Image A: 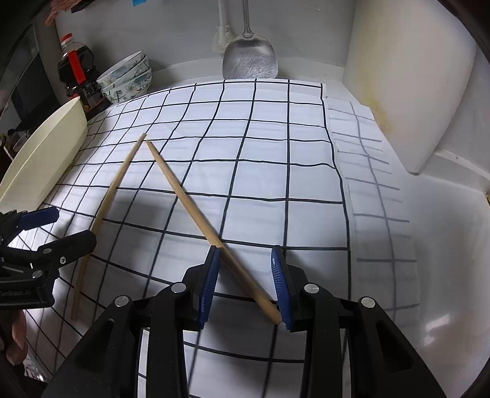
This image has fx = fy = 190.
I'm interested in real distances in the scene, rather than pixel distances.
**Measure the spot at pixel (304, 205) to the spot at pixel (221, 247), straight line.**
About 7.1 cm.

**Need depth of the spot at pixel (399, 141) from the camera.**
About 17.4 cm.

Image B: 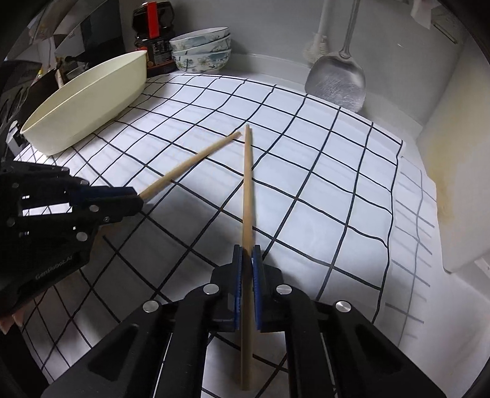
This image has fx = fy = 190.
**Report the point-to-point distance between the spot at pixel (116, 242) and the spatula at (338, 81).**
About 32.4 cm.

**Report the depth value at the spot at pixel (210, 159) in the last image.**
About 17.7 cm.

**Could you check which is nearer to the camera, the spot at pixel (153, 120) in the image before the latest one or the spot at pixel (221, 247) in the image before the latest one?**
The spot at pixel (221, 247) in the image before the latest one.

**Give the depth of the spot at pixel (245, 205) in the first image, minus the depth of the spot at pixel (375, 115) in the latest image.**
-12.8 cm.

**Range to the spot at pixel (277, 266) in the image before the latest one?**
About 9.7 cm.

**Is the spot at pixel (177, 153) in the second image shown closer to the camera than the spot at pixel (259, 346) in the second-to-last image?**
Nope.

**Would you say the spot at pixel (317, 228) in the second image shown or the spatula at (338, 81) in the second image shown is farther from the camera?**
The spatula at (338, 81) in the second image shown.

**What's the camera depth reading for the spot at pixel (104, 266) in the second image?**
About 11.3 cm.

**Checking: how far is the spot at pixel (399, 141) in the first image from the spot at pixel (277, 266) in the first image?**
About 22.3 cm.

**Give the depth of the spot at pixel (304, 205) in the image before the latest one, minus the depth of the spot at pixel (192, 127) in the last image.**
-6.5 cm.

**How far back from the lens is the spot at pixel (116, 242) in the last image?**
About 12.6 cm.

